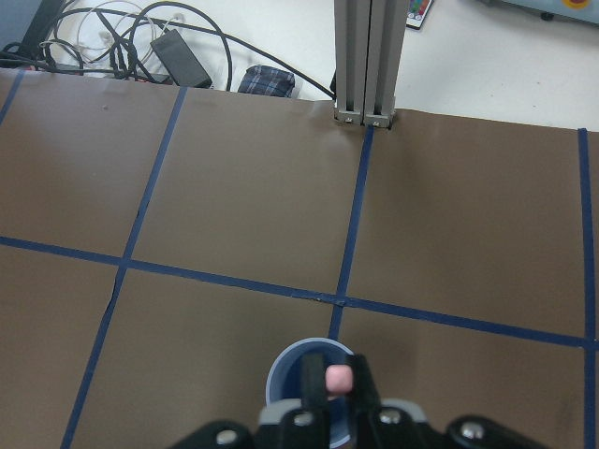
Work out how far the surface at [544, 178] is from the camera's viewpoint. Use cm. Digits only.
47.1
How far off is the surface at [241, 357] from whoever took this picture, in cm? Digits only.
44.0
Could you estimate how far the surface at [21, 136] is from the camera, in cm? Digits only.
55.8
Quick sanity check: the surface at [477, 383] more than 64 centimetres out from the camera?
No.
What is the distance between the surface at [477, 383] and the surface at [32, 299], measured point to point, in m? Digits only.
0.476
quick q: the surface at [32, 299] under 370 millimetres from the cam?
No.
